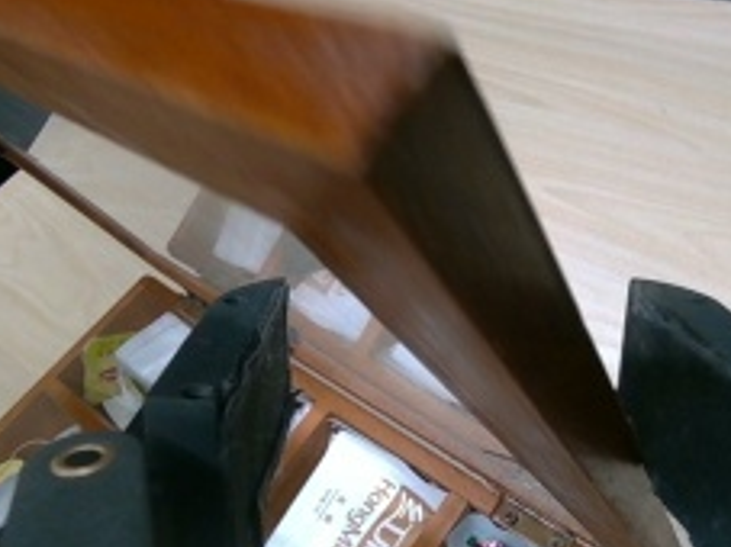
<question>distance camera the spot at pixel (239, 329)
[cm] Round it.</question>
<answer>8 centimeters.</answer>
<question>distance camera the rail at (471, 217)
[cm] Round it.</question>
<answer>5 centimeters.</answer>
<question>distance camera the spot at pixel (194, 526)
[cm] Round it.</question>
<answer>7 centimeters.</answer>
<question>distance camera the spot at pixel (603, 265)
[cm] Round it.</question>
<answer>31 centimeters.</answer>
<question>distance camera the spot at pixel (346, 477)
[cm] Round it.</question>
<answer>25 centimeters.</answer>
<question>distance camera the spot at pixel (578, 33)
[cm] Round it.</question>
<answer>42 centimeters.</answer>
